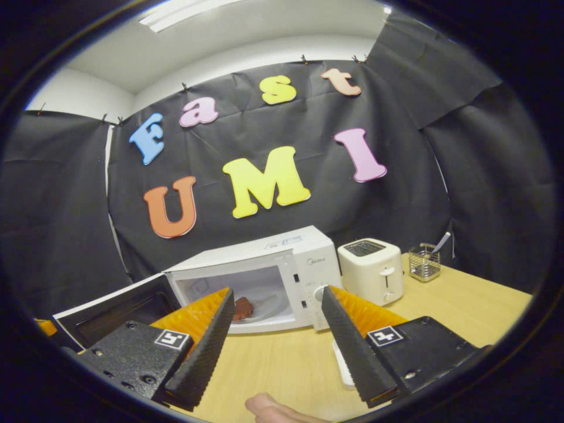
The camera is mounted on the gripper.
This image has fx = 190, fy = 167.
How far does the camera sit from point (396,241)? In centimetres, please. 75.3 centimetres.
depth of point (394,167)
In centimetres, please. The camera is 77.1 centimetres from point (394,167).
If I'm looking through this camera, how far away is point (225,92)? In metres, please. Approximately 0.867 metres.
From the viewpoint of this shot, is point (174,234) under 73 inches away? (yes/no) yes
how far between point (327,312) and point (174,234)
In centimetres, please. They're about 84.6 centimetres apart.
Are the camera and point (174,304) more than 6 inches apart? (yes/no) yes
